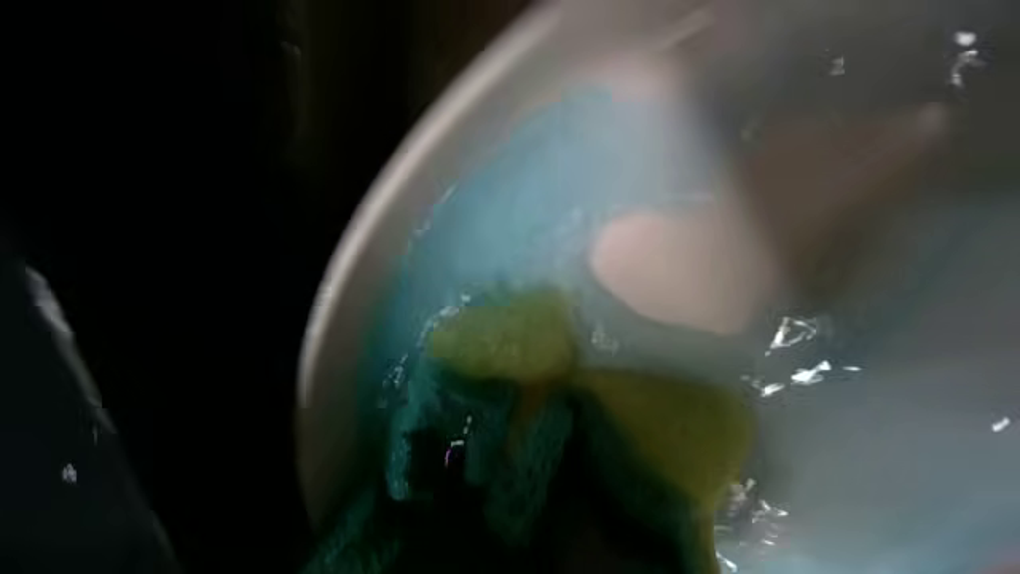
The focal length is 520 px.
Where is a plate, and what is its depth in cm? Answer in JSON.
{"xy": [861, 416], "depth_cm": 11.1}
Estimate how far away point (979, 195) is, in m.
0.09
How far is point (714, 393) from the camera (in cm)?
10.6
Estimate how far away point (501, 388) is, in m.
0.10
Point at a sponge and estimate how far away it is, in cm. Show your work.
Position in the image: (534, 345)
Edge pixels: (428, 355), (572, 330)
Apparent span = sqrt((572 - 428)**2 + (355 - 330)**2) = 146 px
Actual span ~ 2.8 cm
Distance = focal length * actual span / apparent span = 520 * 2.8 / 146 = 10.0 cm
